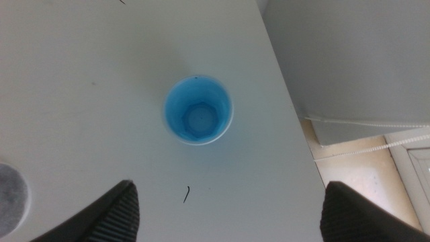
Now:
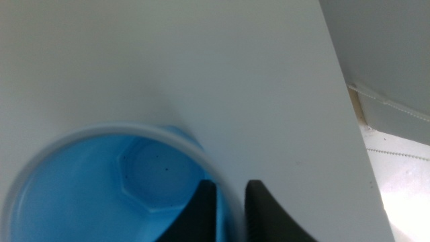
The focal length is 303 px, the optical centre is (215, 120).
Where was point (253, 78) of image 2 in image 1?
[241, 62]
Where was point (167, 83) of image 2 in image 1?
[204, 63]
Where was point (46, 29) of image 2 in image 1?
[152, 40]
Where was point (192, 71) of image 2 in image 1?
[215, 58]
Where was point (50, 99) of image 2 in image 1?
[151, 69]
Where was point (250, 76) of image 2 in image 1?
[240, 61]
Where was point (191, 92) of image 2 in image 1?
[214, 67]
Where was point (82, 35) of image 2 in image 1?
[168, 43]
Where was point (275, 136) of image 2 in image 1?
[251, 86]
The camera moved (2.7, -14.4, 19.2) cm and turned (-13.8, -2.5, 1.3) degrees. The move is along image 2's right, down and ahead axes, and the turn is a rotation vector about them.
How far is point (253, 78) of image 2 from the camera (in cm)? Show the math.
In image 1: (241, 62)
Lens distortion: small
Without the rotation = (241, 62) rotated by (13.8, 2.5, -1.3) degrees = (255, -20)
Parallax in y = -20 - 78 = -98 px
Pixels from centre = -20 - 120 = -140 px
Depth = (focal length * move down - pixels from centre * move ahead) / parallax = (303 * (-14.4) - (-140) * 19.2) / (-98) = (-4363.2 - (-2688)) / (-98) = -1675.2 / (-98) = 17.1 cm
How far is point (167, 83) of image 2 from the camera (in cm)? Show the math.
In image 1: (204, 63)
Lens distortion: small
Without the rotation = (204, 63) rotated by (13.8, 2.5, -1.3) degrees = (215, -18)
Parallax in y = -18 - 83 = -101 px
Pixels from centre = -18 - 120 = -138 px
Depth = (focal length * move down - pixels from centre * move ahead) / parallax = (303 * (-14.4) - (-138) * 19.2) / (-101) = (-4363.2 - (-2649.6)) / (-101) = -1713.6 / (-101) = 17.0 cm
